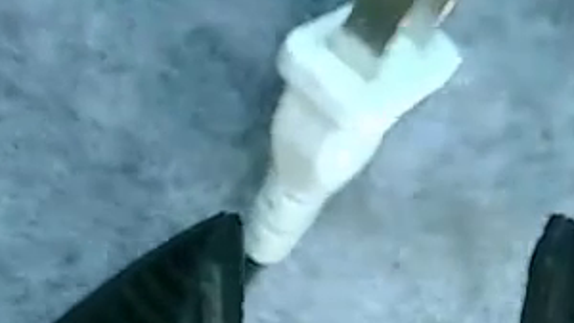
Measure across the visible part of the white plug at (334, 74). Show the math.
Real size ≈ 1.6 cm
Edge pixels: (289, 33), (391, 126)
Size in the image = √((391 - 289)² + (126 - 33)²) = 138 px
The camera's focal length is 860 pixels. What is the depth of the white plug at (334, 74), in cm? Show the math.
Distance from the camera = focal length · real size / size in the image = 860 · 1.6 / 138 = 10.0 cm
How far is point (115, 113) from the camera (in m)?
0.122
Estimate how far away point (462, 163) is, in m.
0.120
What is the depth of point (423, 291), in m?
0.134
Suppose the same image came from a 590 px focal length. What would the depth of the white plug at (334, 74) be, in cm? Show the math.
Distance from the camera = focal length · real size / size in the image = 590 · 1.6 / 138 = 6.8 cm
